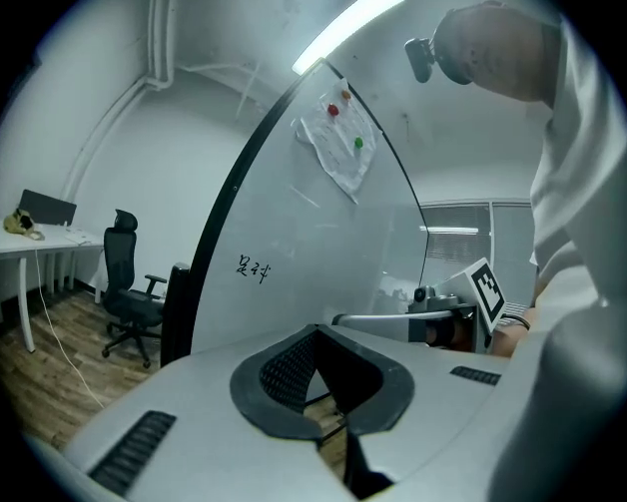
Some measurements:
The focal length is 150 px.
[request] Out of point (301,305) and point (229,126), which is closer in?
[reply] Point (301,305).
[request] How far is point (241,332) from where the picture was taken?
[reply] 19.7 cm.
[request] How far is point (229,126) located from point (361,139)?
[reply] 235.5 cm.
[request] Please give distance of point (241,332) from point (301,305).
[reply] 11.2 cm.
